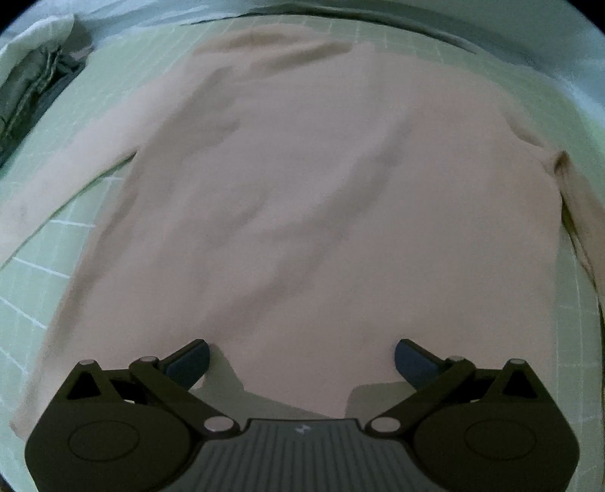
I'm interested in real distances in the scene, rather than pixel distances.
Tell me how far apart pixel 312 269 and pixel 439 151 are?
157 mm

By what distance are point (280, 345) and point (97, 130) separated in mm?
319

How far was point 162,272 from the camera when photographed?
178 millimetres

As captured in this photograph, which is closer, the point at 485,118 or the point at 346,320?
the point at 346,320

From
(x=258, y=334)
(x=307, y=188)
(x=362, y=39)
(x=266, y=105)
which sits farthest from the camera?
(x=362, y=39)

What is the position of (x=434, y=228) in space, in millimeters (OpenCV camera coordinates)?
(100, -28, 175)

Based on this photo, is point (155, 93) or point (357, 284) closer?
point (357, 284)

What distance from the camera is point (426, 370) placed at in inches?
4.11

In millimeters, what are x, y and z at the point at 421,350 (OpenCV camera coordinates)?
(60, 37, 115)

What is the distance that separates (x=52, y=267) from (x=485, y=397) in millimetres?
311

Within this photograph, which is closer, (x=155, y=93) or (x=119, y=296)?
(x=119, y=296)

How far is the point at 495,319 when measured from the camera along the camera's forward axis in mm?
152

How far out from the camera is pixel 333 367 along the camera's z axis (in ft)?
0.495

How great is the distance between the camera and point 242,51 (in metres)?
0.270

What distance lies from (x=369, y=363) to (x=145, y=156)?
23.9 centimetres

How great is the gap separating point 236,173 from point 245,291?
8.9cm

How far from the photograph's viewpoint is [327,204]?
0.603 feet

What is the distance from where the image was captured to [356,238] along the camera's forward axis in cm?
17.5

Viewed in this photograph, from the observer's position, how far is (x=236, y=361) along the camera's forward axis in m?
0.154

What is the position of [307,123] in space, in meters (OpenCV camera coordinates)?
(0.015, -0.122, 0.214)

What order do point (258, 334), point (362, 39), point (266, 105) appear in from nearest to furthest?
point (258, 334), point (266, 105), point (362, 39)

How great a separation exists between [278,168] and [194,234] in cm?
7.6

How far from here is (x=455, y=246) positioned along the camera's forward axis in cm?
17.0
